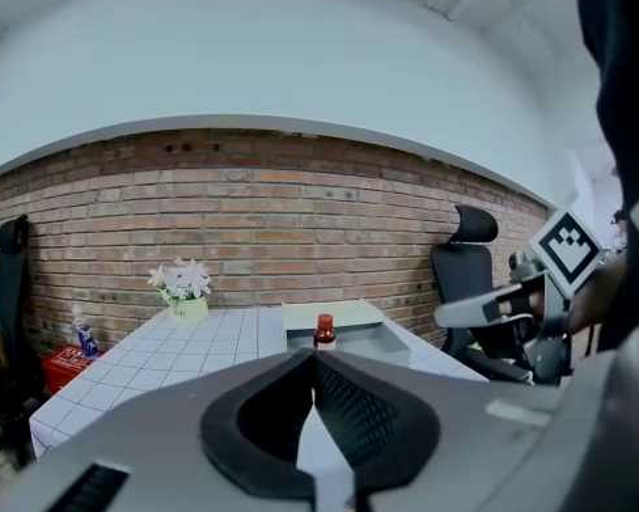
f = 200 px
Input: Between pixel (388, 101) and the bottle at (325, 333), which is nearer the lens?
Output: the bottle at (325, 333)
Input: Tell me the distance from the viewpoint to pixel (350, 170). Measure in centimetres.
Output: 79.7 centimetres
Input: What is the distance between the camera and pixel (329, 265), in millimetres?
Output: 798 millimetres
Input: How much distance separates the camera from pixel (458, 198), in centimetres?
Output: 99.3 centimetres
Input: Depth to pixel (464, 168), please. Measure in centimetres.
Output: 93.1 centimetres
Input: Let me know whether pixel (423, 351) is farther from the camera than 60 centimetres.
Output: no
